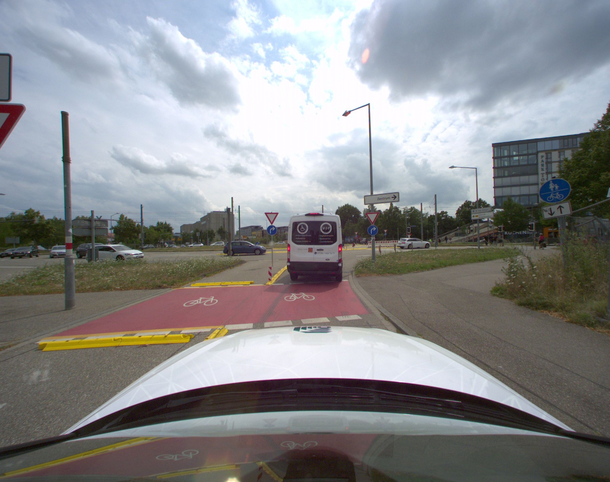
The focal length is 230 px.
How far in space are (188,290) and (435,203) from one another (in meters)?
41.7

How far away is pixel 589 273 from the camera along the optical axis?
432 centimetres

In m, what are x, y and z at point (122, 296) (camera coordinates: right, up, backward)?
(-5.30, -1.58, -6.47)

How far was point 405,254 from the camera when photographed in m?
19.2

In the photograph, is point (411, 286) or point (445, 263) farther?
point (445, 263)

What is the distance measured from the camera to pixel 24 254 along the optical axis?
30.1 meters

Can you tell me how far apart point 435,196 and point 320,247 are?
126 ft

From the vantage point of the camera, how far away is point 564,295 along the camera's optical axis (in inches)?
166

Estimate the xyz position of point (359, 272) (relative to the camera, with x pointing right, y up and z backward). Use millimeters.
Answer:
(2217, -1428, -10103)

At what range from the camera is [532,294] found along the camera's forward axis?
4.56 m

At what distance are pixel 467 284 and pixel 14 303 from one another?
12790mm

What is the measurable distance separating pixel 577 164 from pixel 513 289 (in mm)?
31733

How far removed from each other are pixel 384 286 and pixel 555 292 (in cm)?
386

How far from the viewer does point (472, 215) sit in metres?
26.9

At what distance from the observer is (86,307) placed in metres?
5.42

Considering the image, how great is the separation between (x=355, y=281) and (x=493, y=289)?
4.09m

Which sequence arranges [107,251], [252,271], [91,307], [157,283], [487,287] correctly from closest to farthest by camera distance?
[91,307] → [487,287] → [157,283] → [252,271] → [107,251]

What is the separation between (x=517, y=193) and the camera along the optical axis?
66377mm

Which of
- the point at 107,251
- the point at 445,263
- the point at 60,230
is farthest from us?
the point at 60,230

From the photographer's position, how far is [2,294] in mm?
7221

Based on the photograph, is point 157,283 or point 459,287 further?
point 157,283

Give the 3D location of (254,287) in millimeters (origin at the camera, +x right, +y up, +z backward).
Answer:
(-1829, -1550, -7550)
